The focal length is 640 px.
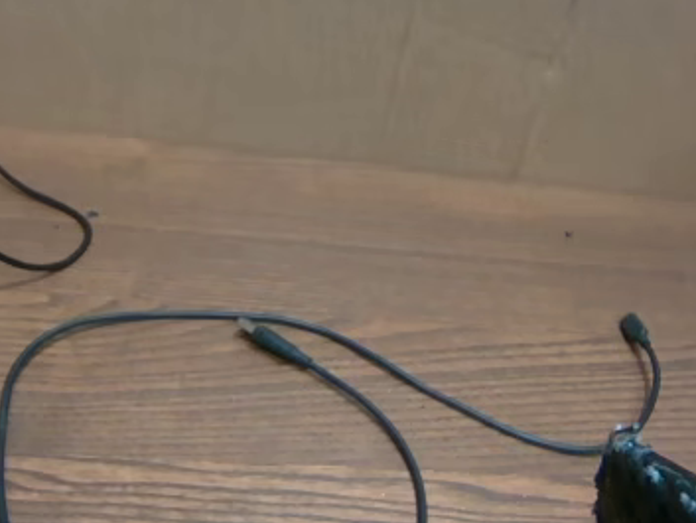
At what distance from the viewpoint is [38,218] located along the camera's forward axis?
442 mm

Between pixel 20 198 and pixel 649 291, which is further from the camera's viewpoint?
pixel 649 291

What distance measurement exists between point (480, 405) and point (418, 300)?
0.098 meters

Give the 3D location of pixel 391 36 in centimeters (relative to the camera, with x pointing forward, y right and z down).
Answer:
(58.0, 3.8, -20.4)

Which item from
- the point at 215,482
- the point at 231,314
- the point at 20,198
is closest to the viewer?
the point at 215,482

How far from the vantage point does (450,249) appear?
20.38 inches

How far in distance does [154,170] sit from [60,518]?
1.116ft

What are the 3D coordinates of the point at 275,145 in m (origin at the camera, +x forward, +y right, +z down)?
(0.614, -0.072, -0.113)

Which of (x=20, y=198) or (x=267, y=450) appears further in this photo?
(x=20, y=198)

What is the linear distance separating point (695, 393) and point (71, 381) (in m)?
0.373

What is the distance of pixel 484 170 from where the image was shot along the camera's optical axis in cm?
66.2

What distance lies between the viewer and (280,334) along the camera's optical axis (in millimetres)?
387

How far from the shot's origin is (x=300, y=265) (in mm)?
456

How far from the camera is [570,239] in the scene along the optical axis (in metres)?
0.573

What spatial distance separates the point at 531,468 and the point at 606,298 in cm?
20.4

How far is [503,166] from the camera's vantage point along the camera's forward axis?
66.4cm

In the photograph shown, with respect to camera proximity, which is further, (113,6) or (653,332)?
(113,6)

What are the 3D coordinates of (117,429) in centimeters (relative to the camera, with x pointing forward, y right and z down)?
(30.1, -11.1, 8.0)

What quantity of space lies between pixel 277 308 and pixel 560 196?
368 mm

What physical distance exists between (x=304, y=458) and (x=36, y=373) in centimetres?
14.5

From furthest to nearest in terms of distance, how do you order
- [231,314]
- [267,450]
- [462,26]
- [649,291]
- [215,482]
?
1. [462,26]
2. [649,291]
3. [231,314]
4. [267,450]
5. [215,482]

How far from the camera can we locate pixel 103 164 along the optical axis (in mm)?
529

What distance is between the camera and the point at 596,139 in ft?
2.172
